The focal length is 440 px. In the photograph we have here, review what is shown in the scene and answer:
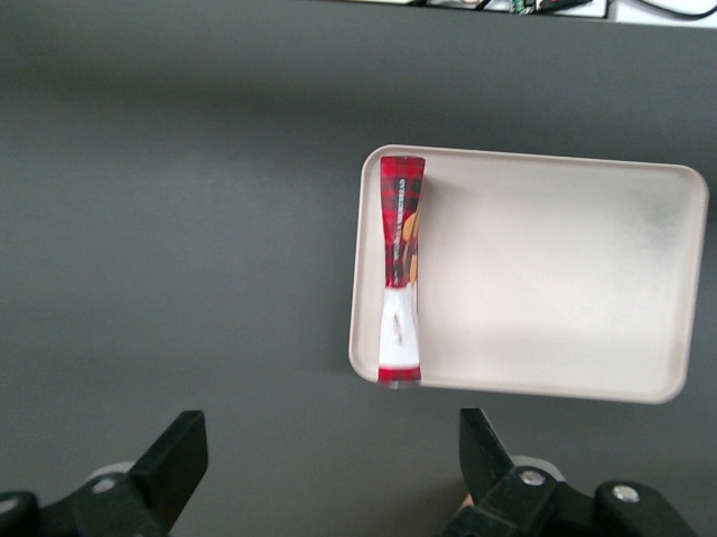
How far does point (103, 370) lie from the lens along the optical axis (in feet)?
1.668

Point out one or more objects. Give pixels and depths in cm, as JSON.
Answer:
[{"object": "tray", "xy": [560, 270], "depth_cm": 47.4}, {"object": "box", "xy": [400, 267], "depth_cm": 38.3}]

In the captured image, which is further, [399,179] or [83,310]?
[83,310]

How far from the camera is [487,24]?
0.463 meters

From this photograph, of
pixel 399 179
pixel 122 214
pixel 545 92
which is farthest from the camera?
pixel 122 214

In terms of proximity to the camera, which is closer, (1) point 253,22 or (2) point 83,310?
(1) point 253,22

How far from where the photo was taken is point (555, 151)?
1.532 feet

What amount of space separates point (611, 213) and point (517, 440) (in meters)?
0.273

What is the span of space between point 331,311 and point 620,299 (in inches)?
12.55

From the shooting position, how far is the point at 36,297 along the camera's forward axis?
506mm

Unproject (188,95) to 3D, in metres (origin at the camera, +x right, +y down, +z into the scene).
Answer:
(-0.193, -0.199, 0.481)

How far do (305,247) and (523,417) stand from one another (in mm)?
312

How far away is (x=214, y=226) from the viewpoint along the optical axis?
490 mm

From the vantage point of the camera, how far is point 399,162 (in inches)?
15.01

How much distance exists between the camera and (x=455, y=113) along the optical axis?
469mm

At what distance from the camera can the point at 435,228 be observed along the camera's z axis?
1.562 ft

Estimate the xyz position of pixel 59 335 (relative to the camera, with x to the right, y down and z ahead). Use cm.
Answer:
(-35.5, 7.1, 50.8)

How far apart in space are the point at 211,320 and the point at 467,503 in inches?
13.93
